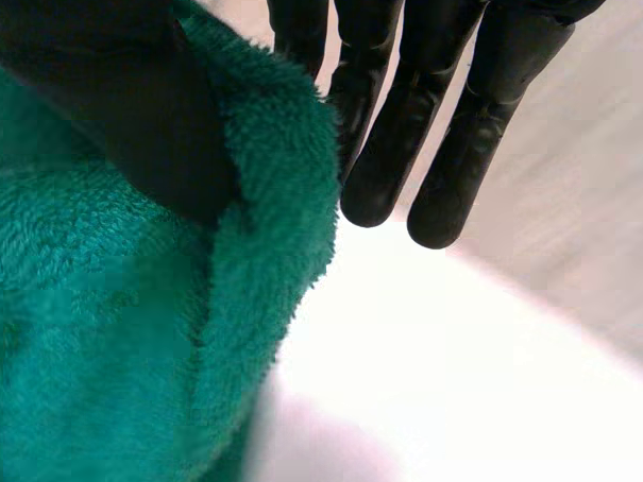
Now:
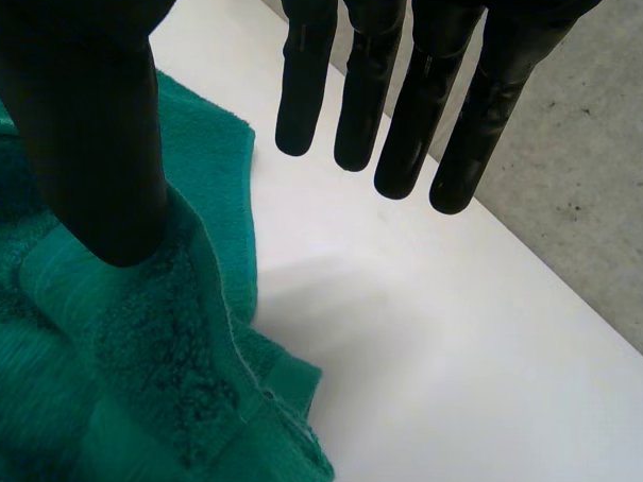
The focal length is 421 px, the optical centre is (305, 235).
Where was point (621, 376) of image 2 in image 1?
out of view
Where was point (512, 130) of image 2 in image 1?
[502, 174]
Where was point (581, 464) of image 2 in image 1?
out of view
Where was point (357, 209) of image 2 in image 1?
[357, 296]
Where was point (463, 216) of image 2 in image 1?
[474, 273]
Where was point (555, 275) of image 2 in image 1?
[589, 318]
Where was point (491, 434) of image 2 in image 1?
out of view
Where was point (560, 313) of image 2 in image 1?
[608, 365]
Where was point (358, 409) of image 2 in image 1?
out of view
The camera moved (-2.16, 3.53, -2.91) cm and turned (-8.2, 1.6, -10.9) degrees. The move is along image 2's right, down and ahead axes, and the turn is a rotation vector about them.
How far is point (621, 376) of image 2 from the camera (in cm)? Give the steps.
Same point in image 1: out of view, so can't triangulate
Depth by eye ≈ 44.0 cm
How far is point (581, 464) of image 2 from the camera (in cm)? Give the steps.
Same point in image 1: out of view, so can't triangulate
Depth by eye ≈ 32.7 cm
